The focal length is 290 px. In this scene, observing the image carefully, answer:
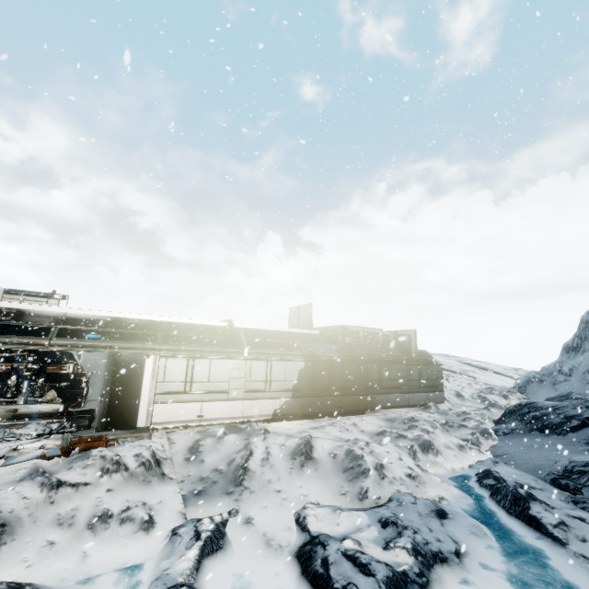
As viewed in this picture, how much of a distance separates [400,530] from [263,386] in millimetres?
8025

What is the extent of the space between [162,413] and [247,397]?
347 centimetres

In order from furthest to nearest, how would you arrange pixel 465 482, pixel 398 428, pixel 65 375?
pixel 65 375 → pixel 398 428 → pixel 465 482

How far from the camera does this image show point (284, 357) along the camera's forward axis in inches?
580

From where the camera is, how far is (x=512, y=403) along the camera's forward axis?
23812mm

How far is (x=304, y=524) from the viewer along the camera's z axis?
7.01m

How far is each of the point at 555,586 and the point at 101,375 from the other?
43.3ft

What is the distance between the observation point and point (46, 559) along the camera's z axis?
550cm

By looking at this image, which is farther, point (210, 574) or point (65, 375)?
point (65, 375)

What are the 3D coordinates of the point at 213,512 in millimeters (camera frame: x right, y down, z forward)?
(-2015, 5384, 7285)

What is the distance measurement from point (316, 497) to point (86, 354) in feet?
28.3

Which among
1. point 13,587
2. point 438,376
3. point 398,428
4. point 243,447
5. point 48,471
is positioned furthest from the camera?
point 438,376

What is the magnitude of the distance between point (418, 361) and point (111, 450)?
58.0 feet

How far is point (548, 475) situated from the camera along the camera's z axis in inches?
409

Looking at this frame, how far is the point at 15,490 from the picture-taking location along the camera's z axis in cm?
644

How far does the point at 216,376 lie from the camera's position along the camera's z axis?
12.6 m

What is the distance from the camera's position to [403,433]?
41.2 ft

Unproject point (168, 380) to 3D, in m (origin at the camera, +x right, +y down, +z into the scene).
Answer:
(-4.98, 3.41, 11.68)

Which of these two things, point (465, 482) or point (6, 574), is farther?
point (465, 482)

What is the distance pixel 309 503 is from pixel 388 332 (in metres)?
15.8

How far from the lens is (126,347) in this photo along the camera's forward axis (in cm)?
1154

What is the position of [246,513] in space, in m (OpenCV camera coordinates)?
(-1.19, 5.41, 7.26)

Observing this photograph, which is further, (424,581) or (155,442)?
(155,442)
